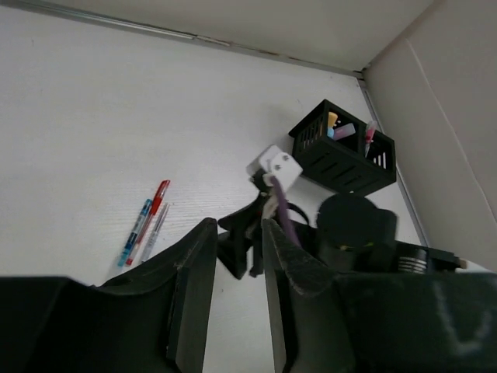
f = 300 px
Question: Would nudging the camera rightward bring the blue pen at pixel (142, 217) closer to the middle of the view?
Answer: no

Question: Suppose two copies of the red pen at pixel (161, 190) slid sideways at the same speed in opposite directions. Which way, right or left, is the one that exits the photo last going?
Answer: right

